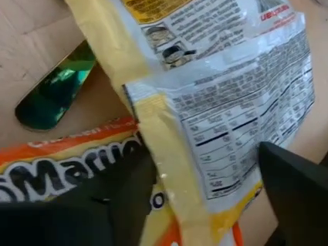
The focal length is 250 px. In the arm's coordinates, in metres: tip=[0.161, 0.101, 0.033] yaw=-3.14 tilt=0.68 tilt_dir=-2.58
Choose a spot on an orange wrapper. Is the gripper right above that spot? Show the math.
Orange wrapper: pixel (35, 169)
Where the gripper would land: (206, 150)
Gap right in the image ≈ -0.064 m
Gap up in the image ≈ -0.002 m
Image right, in the arm's axes = (cos(yaw), sin(yaw)) = (cos(-3.14), sin(-3.14)) = (-1.000, -0.002)
Image up, in the arm's axes = (-sin(yaw), cos(yaw)) = (0.002, -1.000)
Move = gap right × image right + gap up × image up = -0.064 × (-1.000, -0.002) + (-0.002) × (0.002, -1.000) = (0.064, 0.002) m
Goal = tip + move = (0.161, 0.101) + (0.064, 0.002) = (0.225, 0.103) m
Distance to move = √(0.064² + 0.002²) = 0.064 m
Lined up (within 0.02 m)? 0.064 ≥ 0.02, so no
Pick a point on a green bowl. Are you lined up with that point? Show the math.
Green bowl: pixel (53, 93)
Where the gripper would land: (206, 150)
Gap right in the image ≈ -0.055 m
Gap up in the image ≈ 0.025 m
Image right, in the arm's axes = (cos(yaw), sin(yaw)) = (cos(-3.14), sin(-3.14)) = (-1.000, -0.002)
Image up, in the arm's axes = (-sin(yaw), cos(yaw)) = (0.002, -1.000)
Move = gap right × image right + gap up × image up = -0.055 × (-1.000, -0.002) + 0.025 × (0.002, -1.000) = (0.055, -0.025) m
Goal = tip + move = (0.161, 0.101) + (0.055, -0.025) = (0.216, 0.076) m
Distance to move = √(0.055² + (-0.025)²) = 0.060 m
Lined up (within 0.02 m)? 0.060 ≥ 0.02, so no
